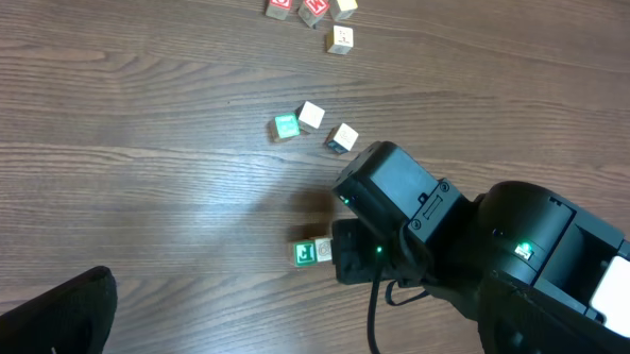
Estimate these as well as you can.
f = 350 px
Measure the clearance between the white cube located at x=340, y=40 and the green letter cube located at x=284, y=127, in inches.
5.1 in
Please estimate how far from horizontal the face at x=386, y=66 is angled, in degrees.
0°
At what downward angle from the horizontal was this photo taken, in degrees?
68°
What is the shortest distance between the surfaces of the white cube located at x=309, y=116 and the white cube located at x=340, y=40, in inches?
4.0 in
